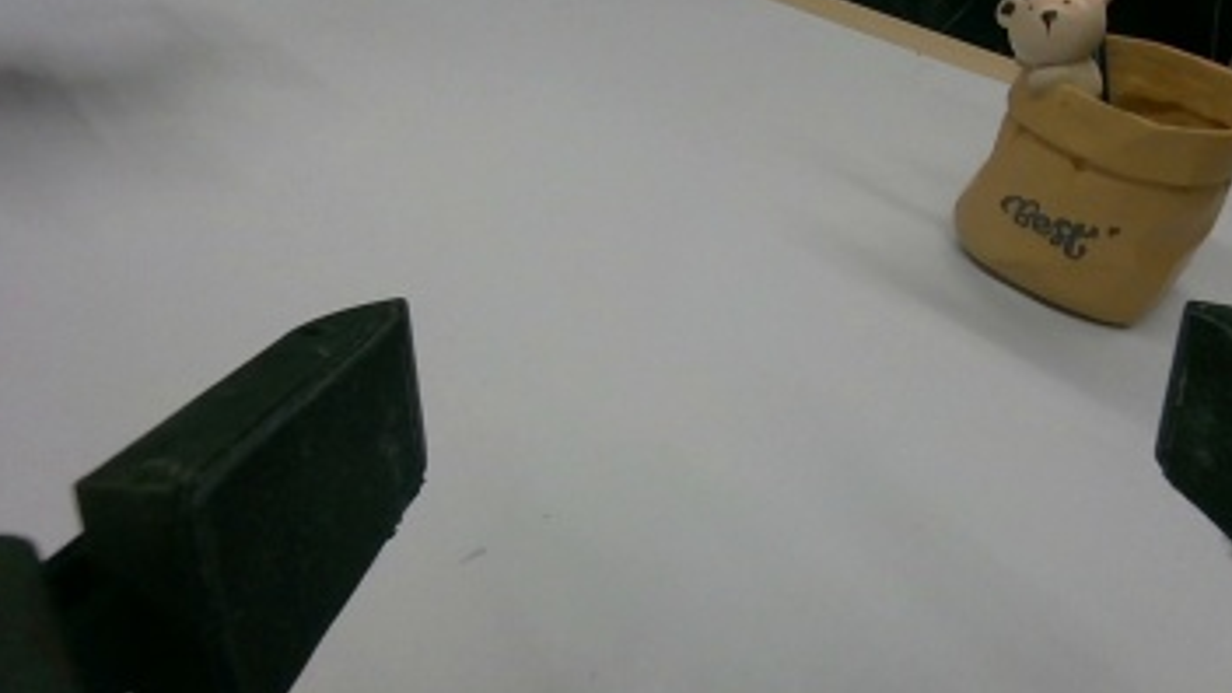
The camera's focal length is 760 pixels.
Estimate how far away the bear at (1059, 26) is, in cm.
23.2
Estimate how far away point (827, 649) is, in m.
0.17
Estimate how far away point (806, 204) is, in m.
0.32
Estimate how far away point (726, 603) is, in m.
0.18
